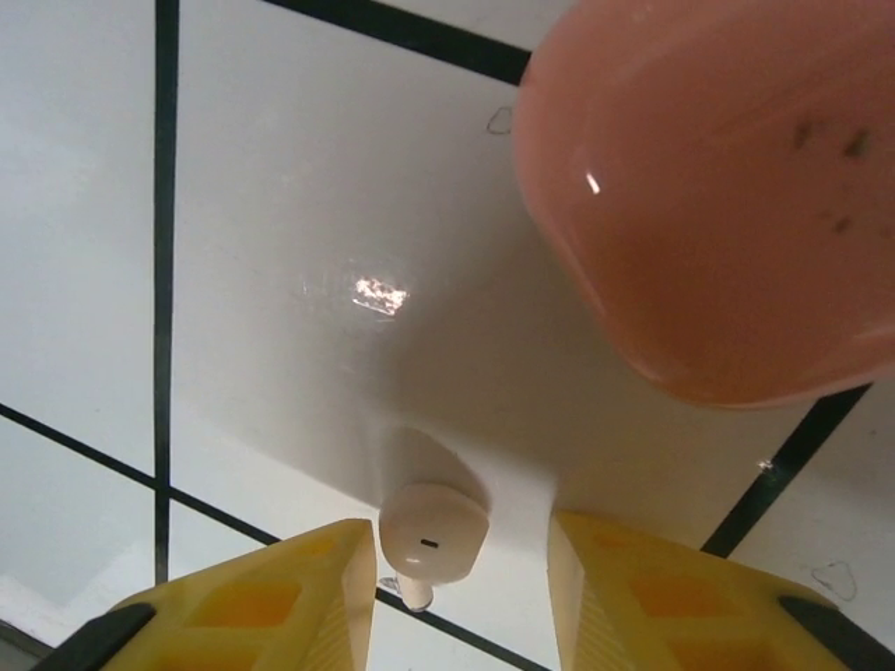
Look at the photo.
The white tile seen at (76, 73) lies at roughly 8.2 cm from the camera.
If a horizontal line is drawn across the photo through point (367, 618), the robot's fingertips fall above it.
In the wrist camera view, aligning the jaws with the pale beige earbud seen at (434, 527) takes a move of 0.4 cm to the left and 0.8 cm up.
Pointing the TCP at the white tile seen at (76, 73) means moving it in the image up.
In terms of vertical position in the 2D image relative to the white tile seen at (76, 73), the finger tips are further down.
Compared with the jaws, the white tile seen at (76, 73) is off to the left.
